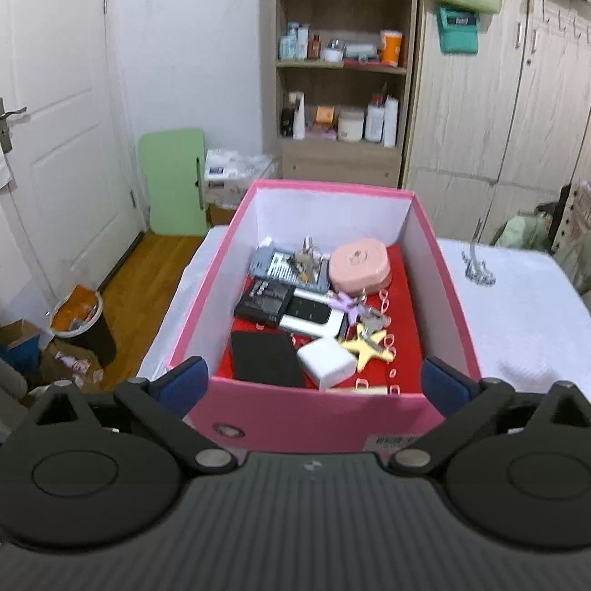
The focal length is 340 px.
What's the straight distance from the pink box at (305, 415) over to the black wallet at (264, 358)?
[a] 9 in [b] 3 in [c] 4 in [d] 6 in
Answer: c
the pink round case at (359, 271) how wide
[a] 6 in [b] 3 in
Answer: b
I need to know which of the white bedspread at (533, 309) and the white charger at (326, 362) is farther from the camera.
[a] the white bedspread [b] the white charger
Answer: a
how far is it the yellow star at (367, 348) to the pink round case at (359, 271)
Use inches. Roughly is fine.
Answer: 4 in.
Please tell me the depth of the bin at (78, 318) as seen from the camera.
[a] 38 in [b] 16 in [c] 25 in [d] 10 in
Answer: a
